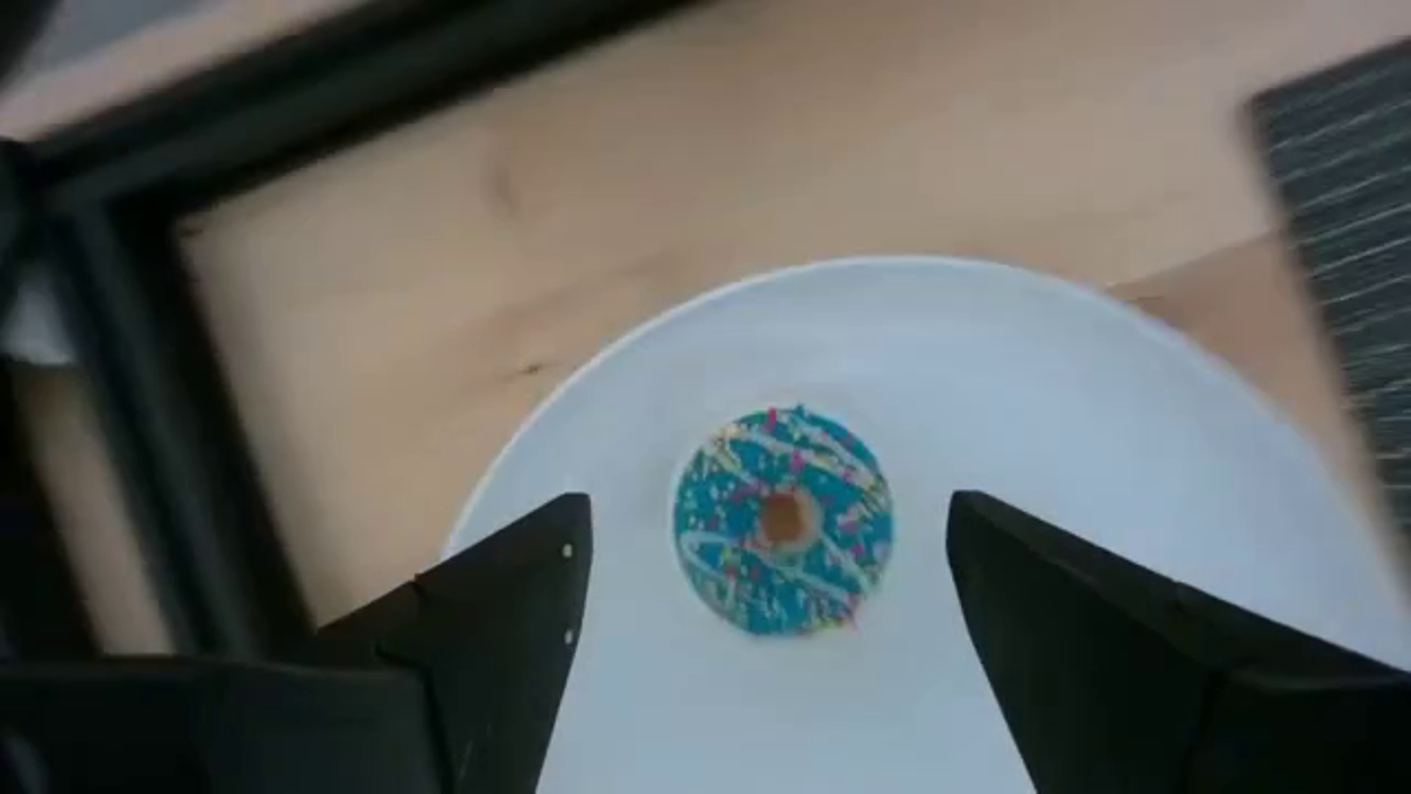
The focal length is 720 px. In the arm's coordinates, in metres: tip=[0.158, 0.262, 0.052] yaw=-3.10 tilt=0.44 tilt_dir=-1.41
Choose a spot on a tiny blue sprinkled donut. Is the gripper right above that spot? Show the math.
Tiny blue sprinkled donut: pixel (783, 519)
Where the gripper would land: (771, 515)
Offset right in the image ≈ 0.003 m
Offset up in the image ≈ -0.001 m
Image right, in the arm's axes = (cos(yaw), sin(yaw)) = (cos(-3.10), sin(-3.10)) = (-0.999, -0.042)
Image up, in the arm's axes = (-sin(yaw), cos(yaw)) = (0.042, -0.999)
Move = offset right × image right + offset up × image up = 0.003 × (-0.999, -0.042) + (-0.001) × (0.042, -0.999) = (-0.003, 0.001) m
New position = tip + move = (0.158, 0.262) + (-0.003, 0.001) = (0.155, 0.263) m
Length of the move = √((-0.003)² + 0.001²) = 0.003 m
Lined up (within 0.02 m)? 0.003 < 0.02, so yes
